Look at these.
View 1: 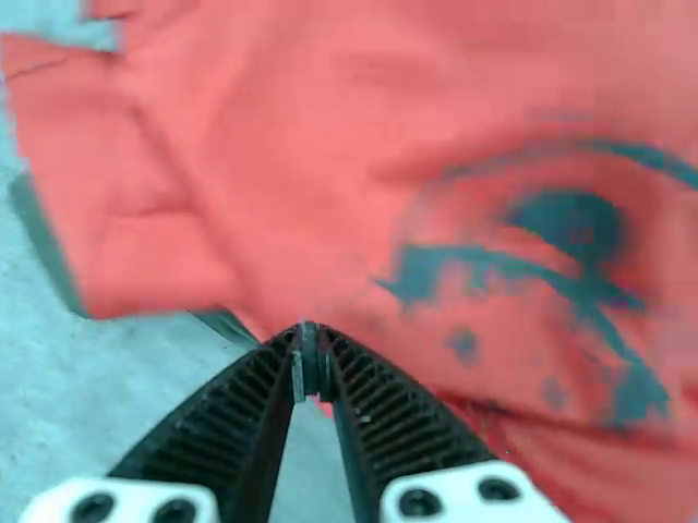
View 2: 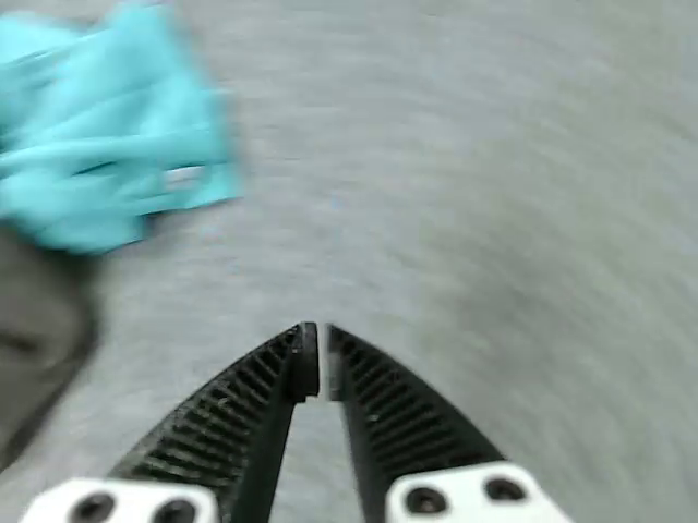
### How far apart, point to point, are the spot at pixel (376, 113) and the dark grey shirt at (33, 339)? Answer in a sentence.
My estimate is 10.7 inches.

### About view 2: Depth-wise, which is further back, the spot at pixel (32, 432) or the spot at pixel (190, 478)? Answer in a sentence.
It's the spot at pixel (32, 432).

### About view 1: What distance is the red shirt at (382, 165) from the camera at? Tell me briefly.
Roughly 6.6 inches.

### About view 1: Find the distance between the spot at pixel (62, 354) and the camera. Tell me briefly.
About 7.1 inches.

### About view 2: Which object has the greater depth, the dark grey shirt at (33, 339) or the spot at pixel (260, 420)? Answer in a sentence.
The dark grey shirt at (33, 339) is the more distant one.

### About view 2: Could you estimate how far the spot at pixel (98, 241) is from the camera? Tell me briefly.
12.3 inches.

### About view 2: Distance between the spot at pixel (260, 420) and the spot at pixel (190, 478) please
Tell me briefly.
Approximately 0.7 inches.

